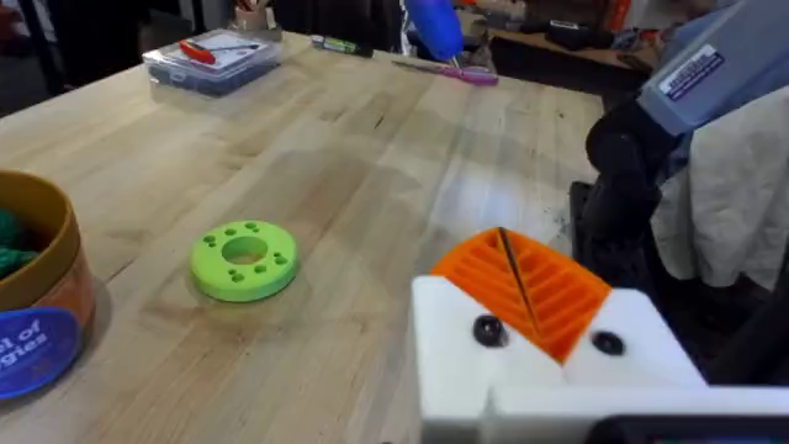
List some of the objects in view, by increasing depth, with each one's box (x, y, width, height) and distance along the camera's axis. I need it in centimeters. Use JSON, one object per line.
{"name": "brown round container", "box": [0, 170, 94, 158], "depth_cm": 26.2}
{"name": "green plastic ring", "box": [190, 221, 108, 81], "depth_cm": 39.8}
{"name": "red utility knife", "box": [179, 39, 37, 25], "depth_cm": 67.7}
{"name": "clear plastic box", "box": [143, 30, 138, 66], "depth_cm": 68.3}
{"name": "pink scissors", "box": [392, 60, 106, 25], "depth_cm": 85.0}
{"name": "pen cup", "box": [235, 6, 33, 25], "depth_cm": 87.5}
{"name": "green marker", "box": [311, 36, 63, 22], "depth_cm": 92.0}

